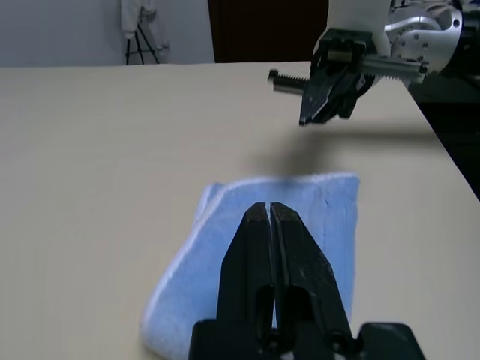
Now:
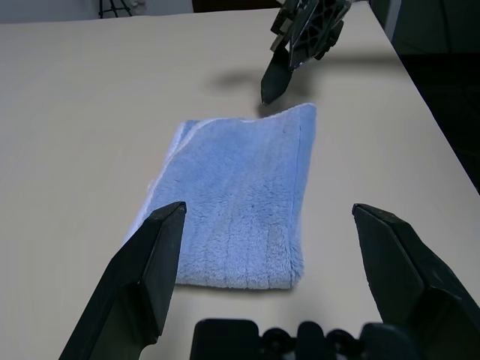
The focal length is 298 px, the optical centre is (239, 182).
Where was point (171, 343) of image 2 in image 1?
out of view
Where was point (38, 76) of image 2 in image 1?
[67, 119]
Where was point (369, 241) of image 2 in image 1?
on the gripper
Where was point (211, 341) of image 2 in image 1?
on the gripper
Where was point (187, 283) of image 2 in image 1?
out of view
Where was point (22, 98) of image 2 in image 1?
[50, 141]
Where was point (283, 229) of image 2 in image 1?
hidden
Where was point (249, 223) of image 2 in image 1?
hidden
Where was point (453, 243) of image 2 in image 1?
out of view
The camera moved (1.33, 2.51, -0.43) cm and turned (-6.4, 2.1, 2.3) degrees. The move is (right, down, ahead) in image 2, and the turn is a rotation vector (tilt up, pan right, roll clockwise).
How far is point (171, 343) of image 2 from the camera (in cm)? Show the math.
Same point in image 1: out of view, so can't triangulate
Estimated depth ≈ 18.0 cm
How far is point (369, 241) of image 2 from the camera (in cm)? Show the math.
Same point in image 1: it moves with the camera, so can't triangulate
Estimated depth ≈ 10.4 cm
